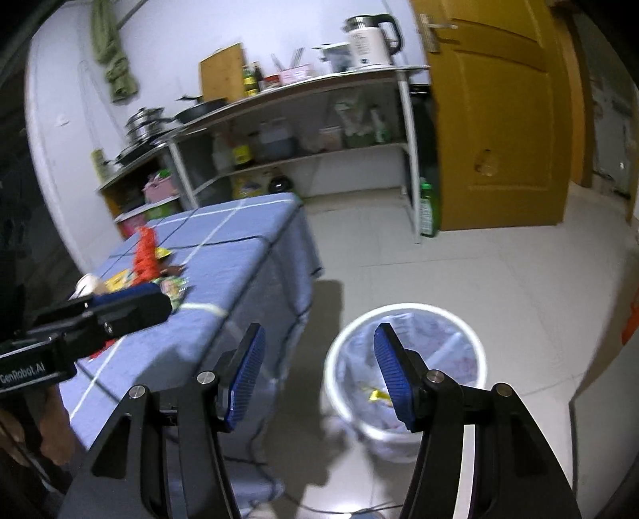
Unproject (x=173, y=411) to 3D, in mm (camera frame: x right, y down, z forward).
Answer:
(-48, 48, 61)

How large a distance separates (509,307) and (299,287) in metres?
0.676

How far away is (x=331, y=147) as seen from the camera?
42.68 inches

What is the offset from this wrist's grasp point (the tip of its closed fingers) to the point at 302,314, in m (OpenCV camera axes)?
(-0.034, 0.056, 0.360)

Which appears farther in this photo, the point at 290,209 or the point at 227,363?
the point at 290,209

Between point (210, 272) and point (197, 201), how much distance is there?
92.7 centimetres

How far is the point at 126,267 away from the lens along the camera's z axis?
452mm

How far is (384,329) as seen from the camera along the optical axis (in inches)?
4.24

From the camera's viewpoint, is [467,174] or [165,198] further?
[165,198]

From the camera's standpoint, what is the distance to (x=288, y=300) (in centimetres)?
45.0

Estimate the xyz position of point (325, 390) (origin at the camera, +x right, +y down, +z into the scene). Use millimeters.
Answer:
(18, 315, 579)

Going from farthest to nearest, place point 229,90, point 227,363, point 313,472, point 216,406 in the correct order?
point 229,90, point 313,472, point 227,363, point 216,406

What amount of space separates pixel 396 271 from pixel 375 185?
0.662 metres

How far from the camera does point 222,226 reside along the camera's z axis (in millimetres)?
475

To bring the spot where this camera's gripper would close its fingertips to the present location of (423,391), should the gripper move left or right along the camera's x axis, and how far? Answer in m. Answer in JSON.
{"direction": "right", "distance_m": 0.034}

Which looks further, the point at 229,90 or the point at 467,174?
the point at 229,90

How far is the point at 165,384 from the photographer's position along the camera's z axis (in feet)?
0.616

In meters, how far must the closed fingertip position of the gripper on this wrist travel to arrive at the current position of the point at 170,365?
0.185

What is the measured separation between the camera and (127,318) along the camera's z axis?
3.90 inches

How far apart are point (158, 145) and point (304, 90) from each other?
0.690m

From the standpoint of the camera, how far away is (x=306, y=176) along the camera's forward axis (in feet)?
4.406

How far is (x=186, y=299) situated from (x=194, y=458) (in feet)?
0.962

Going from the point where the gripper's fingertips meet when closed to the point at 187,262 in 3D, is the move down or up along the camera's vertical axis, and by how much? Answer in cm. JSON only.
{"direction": "up", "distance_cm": 4.6}

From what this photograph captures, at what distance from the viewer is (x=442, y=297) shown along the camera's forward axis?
73.3 centimetres

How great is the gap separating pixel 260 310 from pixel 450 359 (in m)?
0.323

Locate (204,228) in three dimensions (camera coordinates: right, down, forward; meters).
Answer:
(-0.247, -0.086, 0.491)

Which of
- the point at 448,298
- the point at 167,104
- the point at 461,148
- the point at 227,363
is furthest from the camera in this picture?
the point at 167,104
